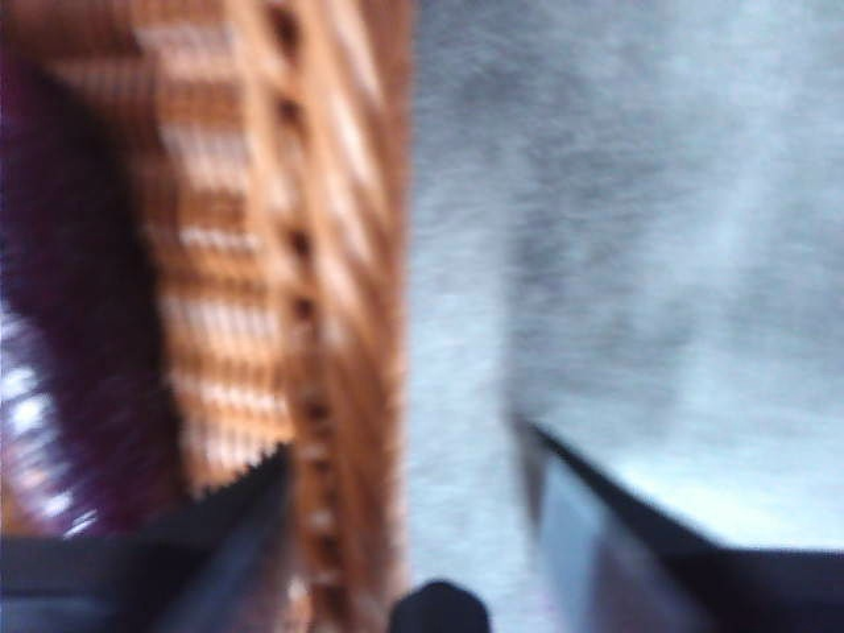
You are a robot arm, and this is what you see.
- After flipping this image so left swaps with right, is the basket located at <253, 115> on the left or right?
- right
- To centre the purple eggplant located at <92, 467> in the shot, which way should the camera pan, right or left?
- left
